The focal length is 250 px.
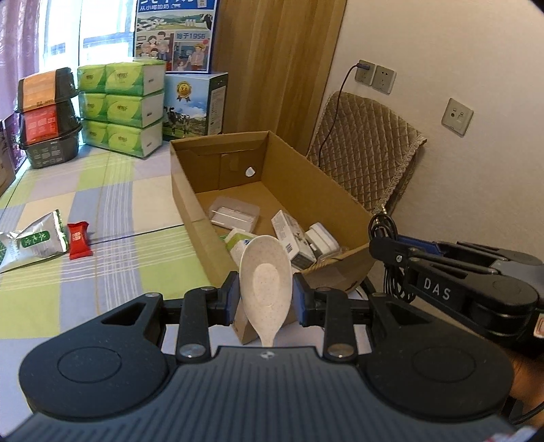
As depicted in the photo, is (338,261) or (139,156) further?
(139,156)

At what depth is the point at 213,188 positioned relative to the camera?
1.735 ft

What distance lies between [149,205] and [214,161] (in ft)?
0.518

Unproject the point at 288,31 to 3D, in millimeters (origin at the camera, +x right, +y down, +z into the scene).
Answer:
(73, -637, 707)

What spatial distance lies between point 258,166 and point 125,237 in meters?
0.317

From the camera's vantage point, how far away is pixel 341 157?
0.874m

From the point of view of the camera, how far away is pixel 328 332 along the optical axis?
6.9 centimetres

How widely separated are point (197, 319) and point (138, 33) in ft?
2.358

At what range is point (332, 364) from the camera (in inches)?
2.15

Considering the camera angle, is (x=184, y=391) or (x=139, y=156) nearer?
(x=184, y=391)

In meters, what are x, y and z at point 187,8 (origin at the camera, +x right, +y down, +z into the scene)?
(-0.201, -0.522, 0.454)

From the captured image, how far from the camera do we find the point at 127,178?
1.710 ft

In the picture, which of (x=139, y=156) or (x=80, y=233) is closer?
(x=80, y=233)

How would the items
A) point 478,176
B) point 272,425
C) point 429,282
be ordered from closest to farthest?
point 272,425, point 429,282, point 478,176

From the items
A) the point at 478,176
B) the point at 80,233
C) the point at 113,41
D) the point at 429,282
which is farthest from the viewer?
the point at 113,41

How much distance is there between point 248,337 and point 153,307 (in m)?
0.232

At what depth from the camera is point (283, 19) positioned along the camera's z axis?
666 millimetres

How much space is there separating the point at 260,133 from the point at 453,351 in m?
0.500

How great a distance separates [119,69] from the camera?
1.472 feet

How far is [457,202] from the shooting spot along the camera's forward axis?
0.597 metres

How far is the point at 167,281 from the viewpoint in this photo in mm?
350

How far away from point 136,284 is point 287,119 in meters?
0.844

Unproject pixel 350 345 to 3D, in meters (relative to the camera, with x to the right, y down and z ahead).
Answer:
(0.023, 0.036, 0.061)
